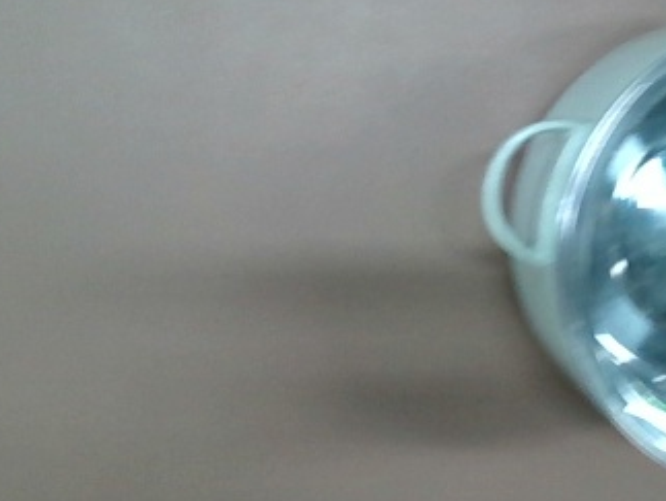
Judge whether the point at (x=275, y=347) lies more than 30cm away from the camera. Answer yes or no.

yes

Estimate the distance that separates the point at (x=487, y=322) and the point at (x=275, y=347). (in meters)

approximately 0.138m

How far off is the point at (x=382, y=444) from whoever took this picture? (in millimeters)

approximately 530mm

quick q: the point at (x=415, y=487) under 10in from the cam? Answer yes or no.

no

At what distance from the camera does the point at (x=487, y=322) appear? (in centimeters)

approximately 51.5cm

